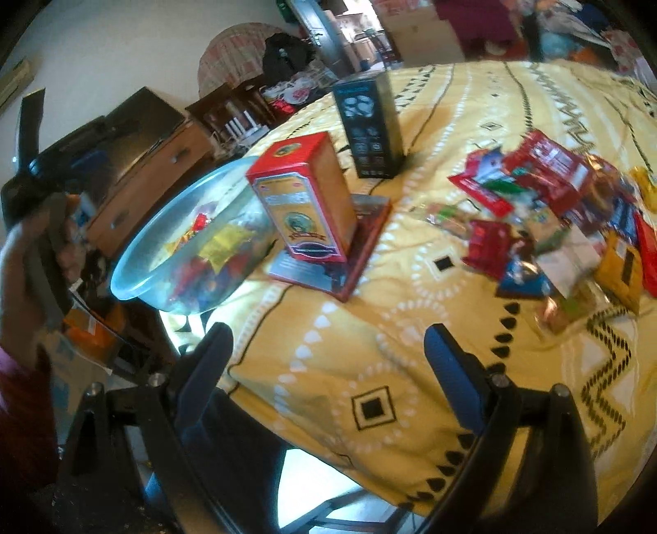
Q1. Which one is more distant from the lens: pixel <384, 373> or pixel <309, 286>? Answer in JSON.
A1. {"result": "pixel <309, 286>"}

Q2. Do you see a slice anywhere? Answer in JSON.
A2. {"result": false}

Q3. Can you tell how far pixel <348, 193> is from the camera in m? Roughly is fine. Answer in JSON.
A3. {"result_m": 0.31}

Q4. Camera distance of the red tin box in m? Roughly is fine. Answer in JSON.
A4. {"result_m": 0.25}

